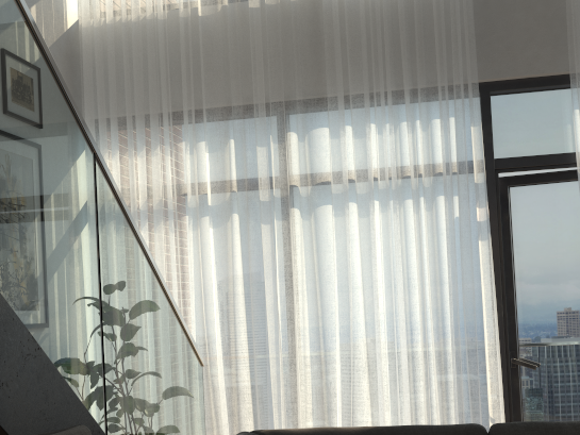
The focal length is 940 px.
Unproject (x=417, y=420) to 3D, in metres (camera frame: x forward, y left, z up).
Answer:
(5.21, -0.71, -1.14)

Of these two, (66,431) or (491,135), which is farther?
(491,135)

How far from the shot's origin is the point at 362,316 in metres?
5.33

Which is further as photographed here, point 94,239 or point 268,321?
point 268,321

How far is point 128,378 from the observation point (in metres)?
3.06

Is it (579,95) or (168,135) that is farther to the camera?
(168,135)

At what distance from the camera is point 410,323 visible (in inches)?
207

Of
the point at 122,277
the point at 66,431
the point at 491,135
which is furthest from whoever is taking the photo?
the point at 491,135

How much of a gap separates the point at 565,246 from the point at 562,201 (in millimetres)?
260

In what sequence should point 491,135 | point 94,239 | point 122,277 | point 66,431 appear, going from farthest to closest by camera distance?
1. point 491,135
2. point 122,277
3. point 94,239
4. point 66,431

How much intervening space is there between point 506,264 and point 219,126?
185cm

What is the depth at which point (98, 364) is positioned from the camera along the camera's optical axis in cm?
283

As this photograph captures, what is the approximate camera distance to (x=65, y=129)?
2.74 meters

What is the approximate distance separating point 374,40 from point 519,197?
1256mm

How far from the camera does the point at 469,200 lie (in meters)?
5.28

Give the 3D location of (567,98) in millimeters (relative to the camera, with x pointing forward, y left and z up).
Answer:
(5407, -1575, 673)

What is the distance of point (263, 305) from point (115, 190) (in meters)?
2.46

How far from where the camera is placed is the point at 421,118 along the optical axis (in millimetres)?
5254

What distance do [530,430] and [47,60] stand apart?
2197 mm

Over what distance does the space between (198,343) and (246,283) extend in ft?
1.44

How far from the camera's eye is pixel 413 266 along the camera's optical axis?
531cm

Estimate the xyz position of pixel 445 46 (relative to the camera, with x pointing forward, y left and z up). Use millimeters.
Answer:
(5283, -857, 941)

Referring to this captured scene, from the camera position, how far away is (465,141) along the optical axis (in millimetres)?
5185
